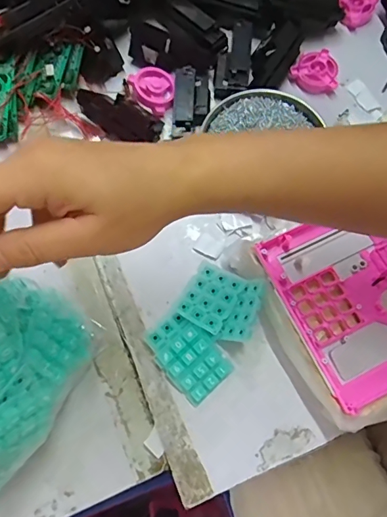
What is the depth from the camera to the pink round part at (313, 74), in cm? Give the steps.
Edges: (288, 73), (338, 73)
Actual span parallel to the image plane ≈ 5.8 cm
Apparent span = 338 - 288 = 50 px
Focal length ≈ 450 px
Depth = focal length · actual span / apparent span = 450 · 5.8 / 50 = 52.2 cm
